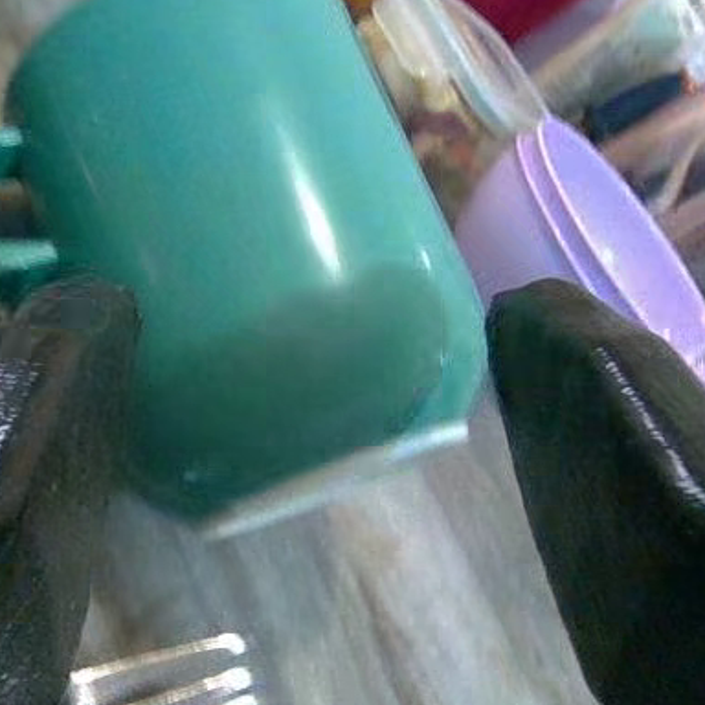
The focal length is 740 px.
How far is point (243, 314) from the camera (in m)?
0.113
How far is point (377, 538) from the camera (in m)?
0.210
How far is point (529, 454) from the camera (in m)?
0.090
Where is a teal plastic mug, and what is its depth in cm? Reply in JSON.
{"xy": [212, 156], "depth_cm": 12.4}
